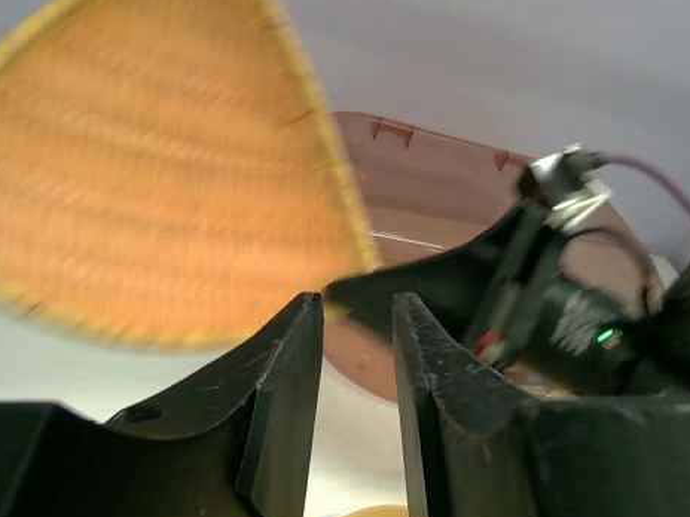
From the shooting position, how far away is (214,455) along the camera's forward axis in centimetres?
6.0

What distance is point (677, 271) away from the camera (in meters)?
0.996

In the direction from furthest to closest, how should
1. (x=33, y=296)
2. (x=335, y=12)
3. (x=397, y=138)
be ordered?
(x=397, y=138)
(x=335, y=12)
(x=33, y=296)

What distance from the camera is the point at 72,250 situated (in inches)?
10.91

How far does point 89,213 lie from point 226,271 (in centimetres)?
7.2

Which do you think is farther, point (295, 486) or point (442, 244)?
point (442, 244)

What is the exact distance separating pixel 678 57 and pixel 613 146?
146mm

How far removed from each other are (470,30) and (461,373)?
0.668 metres

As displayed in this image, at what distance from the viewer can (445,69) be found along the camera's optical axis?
70.6cm

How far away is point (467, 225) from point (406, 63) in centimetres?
24.5

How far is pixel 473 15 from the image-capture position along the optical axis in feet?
2.181

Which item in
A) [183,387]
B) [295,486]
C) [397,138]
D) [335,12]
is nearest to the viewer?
[183,387]

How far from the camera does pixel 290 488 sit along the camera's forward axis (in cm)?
10.6

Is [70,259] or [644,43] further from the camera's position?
[644,43]

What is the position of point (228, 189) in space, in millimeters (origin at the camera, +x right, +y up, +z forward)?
(-63, 38, 320)

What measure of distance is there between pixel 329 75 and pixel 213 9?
0.408 metres

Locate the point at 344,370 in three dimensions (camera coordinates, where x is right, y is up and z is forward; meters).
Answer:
(0.000, -0.110, 0.577)

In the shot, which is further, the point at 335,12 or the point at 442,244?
the point at 442,244

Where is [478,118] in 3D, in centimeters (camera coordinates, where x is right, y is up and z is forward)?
(17.8, 18.8, 76.3)

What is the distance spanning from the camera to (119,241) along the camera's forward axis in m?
0.291

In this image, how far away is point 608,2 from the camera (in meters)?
0.677

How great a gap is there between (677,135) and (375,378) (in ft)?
2.031

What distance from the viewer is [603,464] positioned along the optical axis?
3.2 cm
